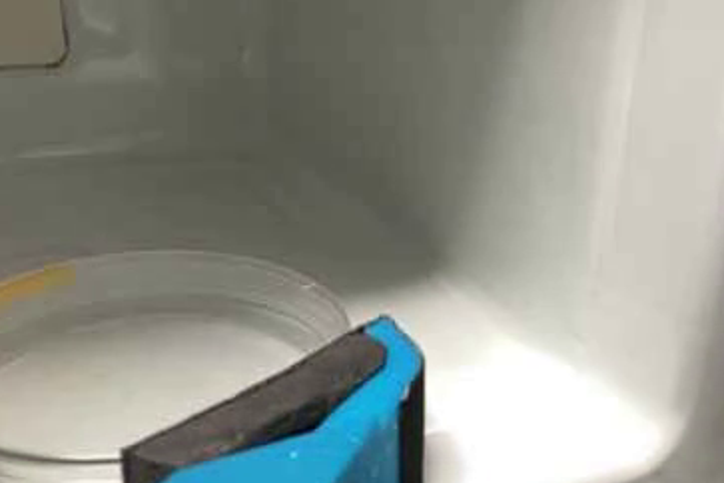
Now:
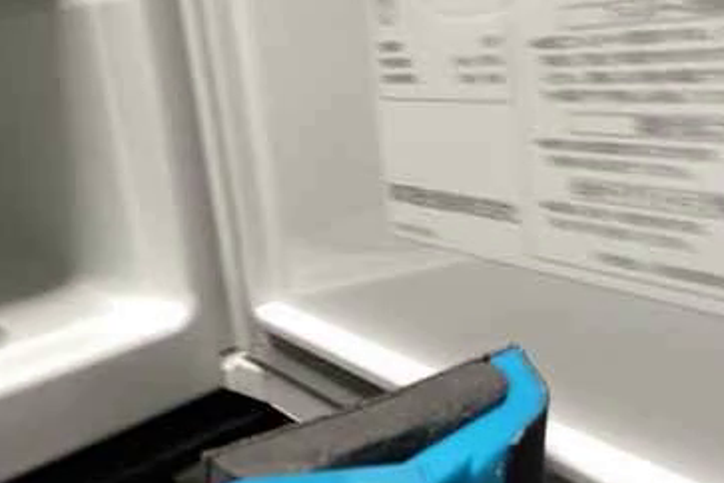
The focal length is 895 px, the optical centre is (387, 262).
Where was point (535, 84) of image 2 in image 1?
out of view
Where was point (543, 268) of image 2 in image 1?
out of view
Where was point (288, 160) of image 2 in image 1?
out of view
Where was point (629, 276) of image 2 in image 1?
out of view
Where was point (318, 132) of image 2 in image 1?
out of view
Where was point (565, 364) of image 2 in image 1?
out of view
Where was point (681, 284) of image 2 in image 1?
out of view
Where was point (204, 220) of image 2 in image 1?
out of view
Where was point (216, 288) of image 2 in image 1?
[722, 413]
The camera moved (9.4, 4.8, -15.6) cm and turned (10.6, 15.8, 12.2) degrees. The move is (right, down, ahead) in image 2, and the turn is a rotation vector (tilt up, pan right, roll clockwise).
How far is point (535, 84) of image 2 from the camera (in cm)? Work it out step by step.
In image 1: out of view, so can't triangulate
Depth ≈ 18.0 cm
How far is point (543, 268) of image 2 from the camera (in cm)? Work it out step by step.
In image 1: out of view, so can't triangulate
Depth ≈ 19.4 cm
